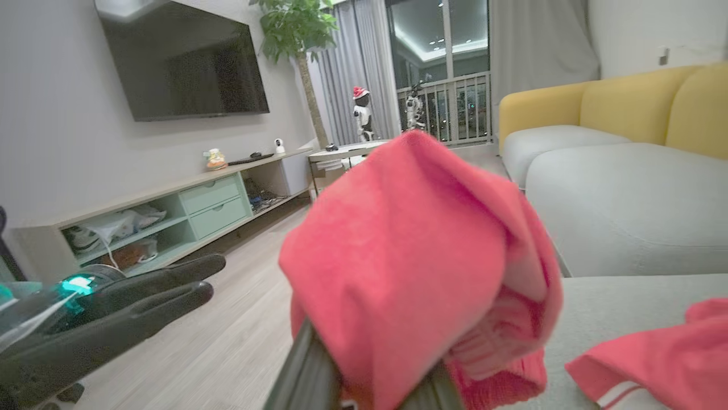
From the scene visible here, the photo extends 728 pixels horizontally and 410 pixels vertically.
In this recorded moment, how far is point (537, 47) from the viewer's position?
293.1cm

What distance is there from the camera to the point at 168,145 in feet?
5.963

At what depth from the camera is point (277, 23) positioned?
2540 millimetres

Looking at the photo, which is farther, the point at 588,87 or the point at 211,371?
the point at 588,87

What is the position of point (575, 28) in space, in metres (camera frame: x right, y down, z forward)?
(2.071, -1.727, 2.717)

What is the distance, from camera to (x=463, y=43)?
3.449 m

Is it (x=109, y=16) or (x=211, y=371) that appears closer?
(x=211, y=371)

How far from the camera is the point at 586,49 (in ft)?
8.884

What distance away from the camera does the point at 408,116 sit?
3.311 m

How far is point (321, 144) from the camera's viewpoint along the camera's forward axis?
3.112 metres

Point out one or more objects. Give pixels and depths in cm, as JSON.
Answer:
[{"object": "low cabinet", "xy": [188, 210], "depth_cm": 158.5}, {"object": "TV", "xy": [181, 63], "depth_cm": 182.7}]

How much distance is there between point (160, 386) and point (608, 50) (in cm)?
375.0

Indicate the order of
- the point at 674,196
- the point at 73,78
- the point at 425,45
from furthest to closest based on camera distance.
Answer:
the point at 425,45
the point at 73,78
the point at 674,196

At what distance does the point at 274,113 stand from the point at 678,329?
292.6 cm

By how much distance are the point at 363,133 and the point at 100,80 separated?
2.489 meters

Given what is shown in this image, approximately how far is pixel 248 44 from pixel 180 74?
784 mm

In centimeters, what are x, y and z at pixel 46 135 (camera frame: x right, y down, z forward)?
(-149.7, -32.7, 127.2)

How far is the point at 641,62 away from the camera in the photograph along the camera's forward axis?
198.7 centimetres
